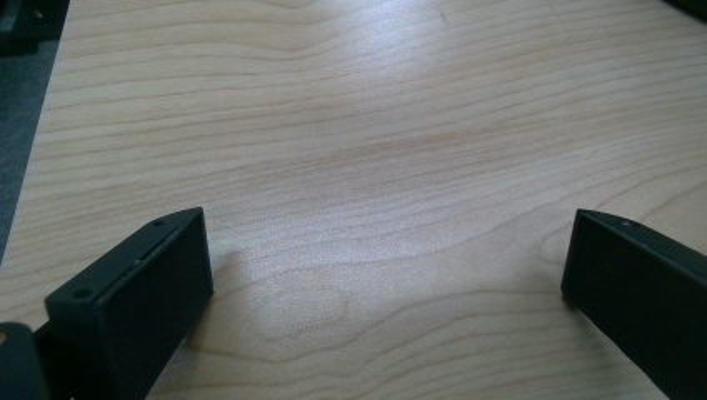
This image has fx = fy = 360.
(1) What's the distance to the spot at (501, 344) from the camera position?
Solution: 3.7 in
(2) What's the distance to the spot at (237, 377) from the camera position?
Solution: 3.5 in
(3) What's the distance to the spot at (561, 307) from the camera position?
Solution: 3.8 in
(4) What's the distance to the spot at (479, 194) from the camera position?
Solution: 4.4 in
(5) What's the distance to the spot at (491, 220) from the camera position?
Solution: 4.2 in
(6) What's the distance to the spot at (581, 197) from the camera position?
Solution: 4.4 in
